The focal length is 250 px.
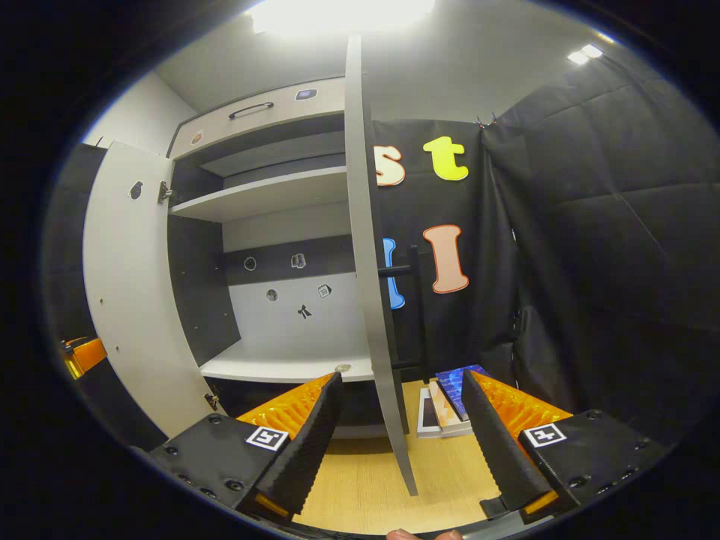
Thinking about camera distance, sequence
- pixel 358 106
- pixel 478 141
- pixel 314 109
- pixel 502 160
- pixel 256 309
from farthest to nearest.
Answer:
pixel 478 141
pixel 502 160
pixel 256 309
pixel 314 109
pixel 358 106

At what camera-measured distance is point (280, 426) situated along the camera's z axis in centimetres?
8.3

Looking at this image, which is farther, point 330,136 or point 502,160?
point 502,160

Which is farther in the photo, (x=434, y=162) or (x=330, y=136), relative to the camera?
(x=434, y=162)

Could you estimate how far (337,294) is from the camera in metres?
0.676

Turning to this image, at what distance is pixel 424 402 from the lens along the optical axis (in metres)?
0.714

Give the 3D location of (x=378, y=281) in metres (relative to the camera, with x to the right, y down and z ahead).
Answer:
(0.012, 0.009, 0.157)

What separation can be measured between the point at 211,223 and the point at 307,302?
1.338ft

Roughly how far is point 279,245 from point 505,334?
1.007 meters

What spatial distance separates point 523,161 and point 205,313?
4.050 feet

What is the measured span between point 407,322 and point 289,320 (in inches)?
19.45

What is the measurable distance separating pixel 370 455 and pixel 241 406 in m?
0.446

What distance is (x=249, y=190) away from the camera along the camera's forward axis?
41.6 cm

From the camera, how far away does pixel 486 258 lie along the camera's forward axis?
0.960 metres

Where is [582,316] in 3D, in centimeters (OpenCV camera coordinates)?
(72.6, 17.4, 52.6)

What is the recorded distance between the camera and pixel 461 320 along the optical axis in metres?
0.983

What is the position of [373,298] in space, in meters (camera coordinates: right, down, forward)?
(0.009, 0.022, 0.159)

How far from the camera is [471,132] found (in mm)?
950

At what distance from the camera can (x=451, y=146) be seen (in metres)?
0.954

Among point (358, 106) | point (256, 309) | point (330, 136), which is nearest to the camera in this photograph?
point (358, 106)

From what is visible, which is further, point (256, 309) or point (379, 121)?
point (379, 121)

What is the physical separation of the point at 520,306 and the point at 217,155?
1281 millimetres

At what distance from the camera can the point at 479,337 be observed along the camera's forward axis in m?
0.978
